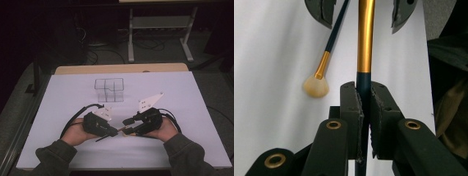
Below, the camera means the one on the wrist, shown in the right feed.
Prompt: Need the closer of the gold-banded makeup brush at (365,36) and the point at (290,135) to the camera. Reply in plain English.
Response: Comparing the gold-banded makeup brush at (365,36) and the point at (290,135), the smaller distance from the camera belongs to the gold-banded makeup brush at (365,36).

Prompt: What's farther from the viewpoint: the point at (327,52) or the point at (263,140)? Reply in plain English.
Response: Of the point at (327,52) and the point at (263,140), the one farther from the camera is the point at (327,52).

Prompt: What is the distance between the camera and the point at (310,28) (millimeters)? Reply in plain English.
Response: The distance between the lens and the point at (310,28) is 224 millimetres.

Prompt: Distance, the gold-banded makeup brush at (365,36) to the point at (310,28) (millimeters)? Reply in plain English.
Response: Straight-line distance, the gold-banded makeup brush at (365,36) to the point at (310,28): 155 millimetres.

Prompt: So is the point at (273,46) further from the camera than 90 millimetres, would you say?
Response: Yes

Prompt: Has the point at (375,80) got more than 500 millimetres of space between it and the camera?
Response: No

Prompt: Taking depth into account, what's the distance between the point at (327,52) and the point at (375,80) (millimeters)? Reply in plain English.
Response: Measured in 3D, the distance from the point at (327,52) to the point at (375,80) is 64 millimetres.

